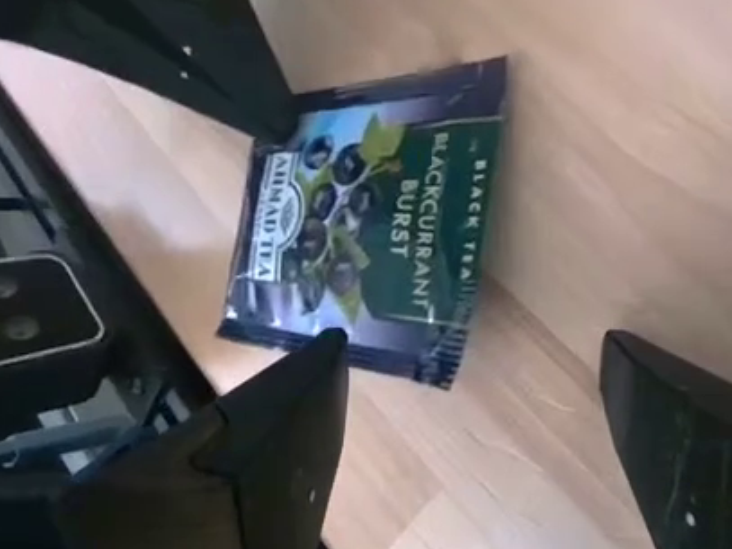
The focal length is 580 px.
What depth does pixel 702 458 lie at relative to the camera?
0.070m

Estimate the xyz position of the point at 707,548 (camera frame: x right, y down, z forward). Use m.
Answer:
(0.043, 0.035, 0.070)

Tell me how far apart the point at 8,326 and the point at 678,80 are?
19.0cm

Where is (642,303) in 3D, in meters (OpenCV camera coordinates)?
(0.050, 0.005, 0.101)

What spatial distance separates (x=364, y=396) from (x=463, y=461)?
0.030m

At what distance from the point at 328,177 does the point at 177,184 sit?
69mm

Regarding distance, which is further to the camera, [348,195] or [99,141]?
[99,141]

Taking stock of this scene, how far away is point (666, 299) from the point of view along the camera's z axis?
98 mm

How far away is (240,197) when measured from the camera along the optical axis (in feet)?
0.560

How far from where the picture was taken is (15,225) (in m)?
0.230

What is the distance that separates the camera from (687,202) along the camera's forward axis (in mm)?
94

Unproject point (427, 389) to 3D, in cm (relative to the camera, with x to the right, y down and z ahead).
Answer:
(1.4, 2.7, 13.5)

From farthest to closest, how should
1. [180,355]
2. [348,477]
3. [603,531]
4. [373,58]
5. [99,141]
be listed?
[99,141]
[180,355]
[348,477]
[373,58]
[603,531]

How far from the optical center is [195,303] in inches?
7.50

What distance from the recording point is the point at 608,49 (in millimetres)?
100

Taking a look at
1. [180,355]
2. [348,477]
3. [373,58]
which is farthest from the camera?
[180,355]

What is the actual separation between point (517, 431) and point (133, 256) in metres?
0.149

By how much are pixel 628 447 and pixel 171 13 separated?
132 millimetres

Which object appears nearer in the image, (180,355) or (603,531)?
(603,531)

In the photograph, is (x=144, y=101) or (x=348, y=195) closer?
(x=348, y=195)

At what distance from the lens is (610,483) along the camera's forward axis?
0.109m

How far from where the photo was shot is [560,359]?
113 mm

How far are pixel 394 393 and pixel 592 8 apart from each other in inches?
3.68
